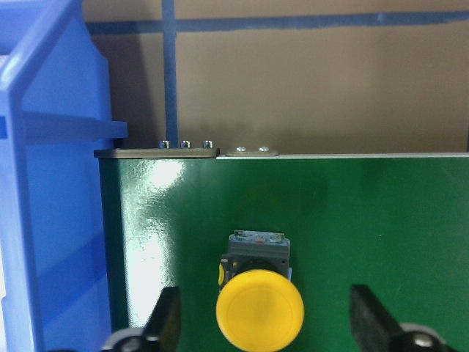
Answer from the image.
[request] You're trying to reach the bin @ <54, 89>. Move left or right?
[reply] That's left.
[request] Quick check: fingertips to the bin @ <54, 89>, along the approach axis, how far?
[reply] Close to 39 millimeters.
[request] Do you know how far the fingertips are from the yellow button @ <259, 304>?
[reply] Something like 5 millimeters.
[request] In the wrist camera, up or down from the end effector centerline, how far is the bin @ <54, 89>?
[reply] Offset is 102 millimeters up.
